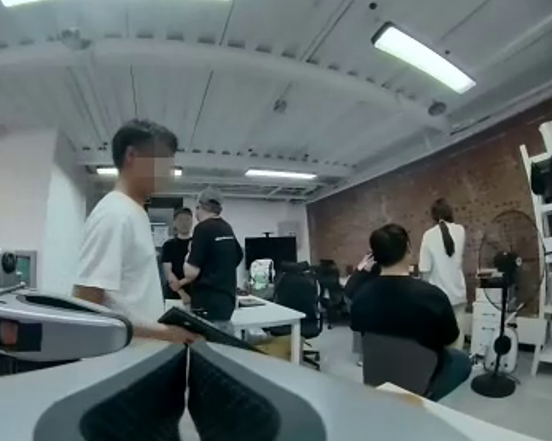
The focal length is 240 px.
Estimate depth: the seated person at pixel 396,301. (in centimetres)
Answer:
128.8 centimetres
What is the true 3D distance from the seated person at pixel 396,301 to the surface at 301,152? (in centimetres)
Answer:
331.0 centimetres
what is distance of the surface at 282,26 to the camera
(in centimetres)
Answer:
169.7 centimetres
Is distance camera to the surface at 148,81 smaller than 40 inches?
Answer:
no
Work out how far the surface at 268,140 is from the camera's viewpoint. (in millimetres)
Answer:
3643 millimetres
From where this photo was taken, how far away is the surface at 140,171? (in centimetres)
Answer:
71.9 centimetres
